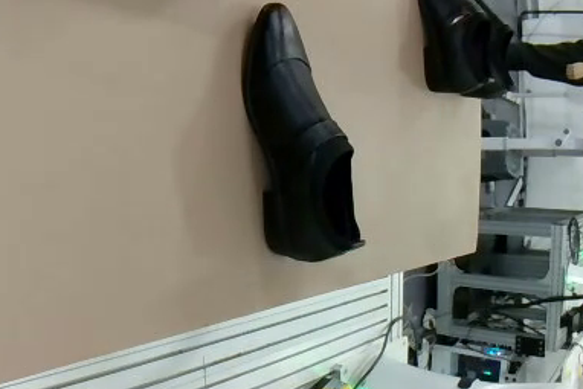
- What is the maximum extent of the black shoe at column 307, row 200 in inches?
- 10.6 inches
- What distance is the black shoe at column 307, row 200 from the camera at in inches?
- 21.1 inches
